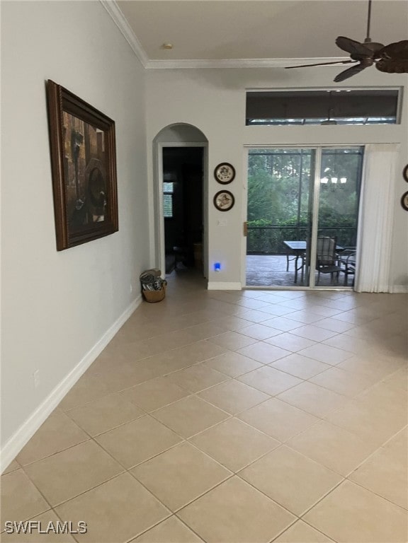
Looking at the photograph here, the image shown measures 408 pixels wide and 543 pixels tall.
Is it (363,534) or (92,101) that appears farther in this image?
(92,101)

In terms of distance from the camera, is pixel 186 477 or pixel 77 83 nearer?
pixel 186 477

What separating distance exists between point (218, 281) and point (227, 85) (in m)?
2.93

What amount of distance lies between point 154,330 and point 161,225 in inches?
99.8

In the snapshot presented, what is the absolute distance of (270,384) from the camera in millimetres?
3213

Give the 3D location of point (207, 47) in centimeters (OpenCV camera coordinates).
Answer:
(5, -290, 521)

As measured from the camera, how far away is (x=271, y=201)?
6.41 metres

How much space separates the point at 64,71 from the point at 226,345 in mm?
2769

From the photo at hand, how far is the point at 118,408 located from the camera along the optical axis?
2838 mm

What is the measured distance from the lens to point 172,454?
92.0 inches

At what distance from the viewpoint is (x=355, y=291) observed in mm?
6320

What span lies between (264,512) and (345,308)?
12.8ft

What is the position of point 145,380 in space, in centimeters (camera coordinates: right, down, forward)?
(-47, 89, 327)

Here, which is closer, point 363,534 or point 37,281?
point 363,534

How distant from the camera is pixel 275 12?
420 centimetres

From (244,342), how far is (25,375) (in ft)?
7.42

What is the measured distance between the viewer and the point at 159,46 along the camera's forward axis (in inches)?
204

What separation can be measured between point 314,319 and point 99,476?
11.2ft

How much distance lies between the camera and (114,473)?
217 centimetres

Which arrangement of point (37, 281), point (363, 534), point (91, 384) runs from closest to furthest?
point (363, 534) < point (37, 281) < point (91, 384)

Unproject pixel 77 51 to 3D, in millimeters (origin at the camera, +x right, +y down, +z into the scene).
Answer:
(-1013, -1767, 3223)

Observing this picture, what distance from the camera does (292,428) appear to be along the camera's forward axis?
2.60 m

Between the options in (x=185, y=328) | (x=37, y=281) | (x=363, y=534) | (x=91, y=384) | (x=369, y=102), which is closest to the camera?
(x=363, y=534)
